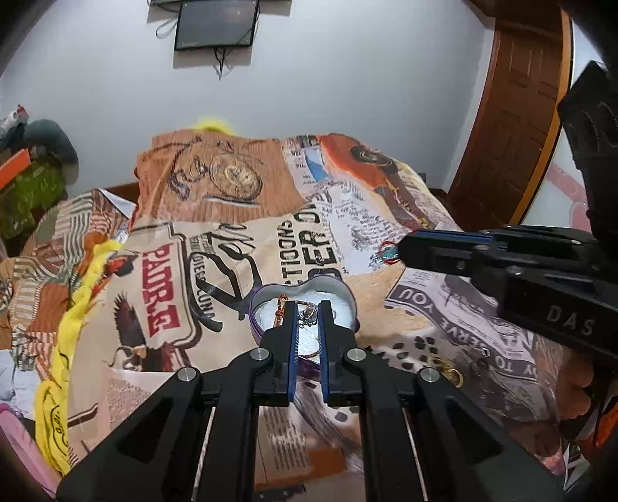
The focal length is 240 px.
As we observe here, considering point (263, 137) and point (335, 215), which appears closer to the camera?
point (335, 215)

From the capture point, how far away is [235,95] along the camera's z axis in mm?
1039

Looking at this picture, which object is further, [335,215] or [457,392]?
[335,215]

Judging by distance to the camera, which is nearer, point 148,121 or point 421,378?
point 421,378

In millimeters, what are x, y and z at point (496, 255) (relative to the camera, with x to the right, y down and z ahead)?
(75, 3, 74)

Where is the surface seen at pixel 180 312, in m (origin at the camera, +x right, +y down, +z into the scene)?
(-0.124, 0.061, 0.199)

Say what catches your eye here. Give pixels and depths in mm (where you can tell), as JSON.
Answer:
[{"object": "heart-shaped tin", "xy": [340, 293], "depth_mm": 236}, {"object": "small silver trinket", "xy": [309, 314]}, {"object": "newspaper-and-poster print bedsheet", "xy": [406, 316], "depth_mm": 213}, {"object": "dark screen", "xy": [216, 25]}, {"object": "orange-brown cord bracelet", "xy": [278, 311]}]

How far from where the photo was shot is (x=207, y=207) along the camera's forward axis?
1.387 ft

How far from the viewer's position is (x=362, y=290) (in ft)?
0.893

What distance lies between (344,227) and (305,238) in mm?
75

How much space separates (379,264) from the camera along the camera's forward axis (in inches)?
11.81

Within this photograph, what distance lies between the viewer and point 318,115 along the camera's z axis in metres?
1.277

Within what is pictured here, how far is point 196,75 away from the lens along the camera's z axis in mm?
880

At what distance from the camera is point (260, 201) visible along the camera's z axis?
19.91 inches

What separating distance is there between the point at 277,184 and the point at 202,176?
18.8 cm

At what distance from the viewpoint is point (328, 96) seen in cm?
121.0

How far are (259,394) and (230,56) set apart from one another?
1.376 meters

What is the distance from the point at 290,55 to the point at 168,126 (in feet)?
2.517
